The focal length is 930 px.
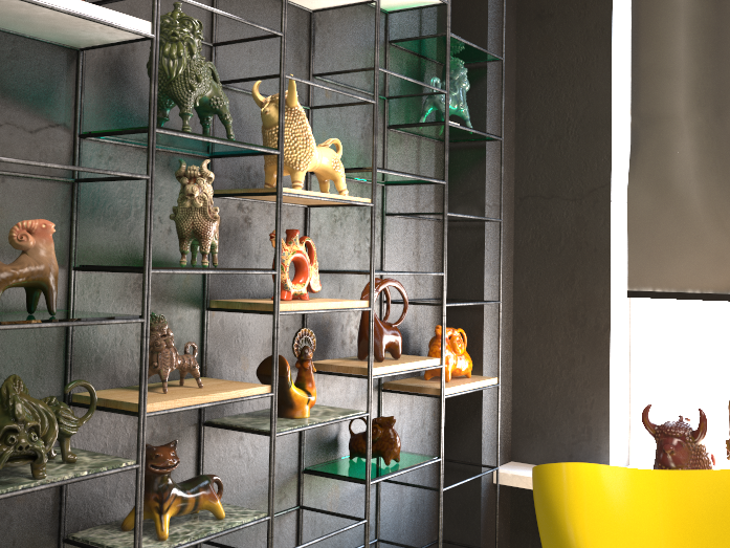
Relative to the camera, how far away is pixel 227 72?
279 centimetres

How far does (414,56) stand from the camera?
375cm

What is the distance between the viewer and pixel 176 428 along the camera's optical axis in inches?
104

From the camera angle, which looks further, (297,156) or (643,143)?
(643,143)

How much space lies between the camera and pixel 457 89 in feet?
12.1

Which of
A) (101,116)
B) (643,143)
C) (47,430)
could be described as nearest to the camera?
(47,430)

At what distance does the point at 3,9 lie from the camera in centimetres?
194

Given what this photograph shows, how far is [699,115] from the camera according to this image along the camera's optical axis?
3.75 m

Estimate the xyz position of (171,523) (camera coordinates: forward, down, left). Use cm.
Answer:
(246, 65, 51)

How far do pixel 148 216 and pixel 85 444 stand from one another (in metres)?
0.64

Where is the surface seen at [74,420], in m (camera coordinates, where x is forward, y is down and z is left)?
(2.12, 0.33, 0.66)

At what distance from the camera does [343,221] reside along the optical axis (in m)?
3.34

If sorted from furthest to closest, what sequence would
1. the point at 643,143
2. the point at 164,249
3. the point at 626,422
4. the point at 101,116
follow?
the point at 626,422 > the point at 643,143 > the point at 164,249 > the point at 101,116

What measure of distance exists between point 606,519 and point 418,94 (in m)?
1.69

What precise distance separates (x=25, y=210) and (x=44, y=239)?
0.61 ft

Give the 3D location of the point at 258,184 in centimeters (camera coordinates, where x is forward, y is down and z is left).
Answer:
(293, -28, 34)

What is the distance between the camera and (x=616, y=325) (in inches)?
157

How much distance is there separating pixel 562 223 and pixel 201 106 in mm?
2065

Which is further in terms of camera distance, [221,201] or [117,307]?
[221,201]

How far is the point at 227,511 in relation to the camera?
259 cm

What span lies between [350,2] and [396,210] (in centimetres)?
92

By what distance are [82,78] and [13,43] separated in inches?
8.3

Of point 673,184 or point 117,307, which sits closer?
point 117,307
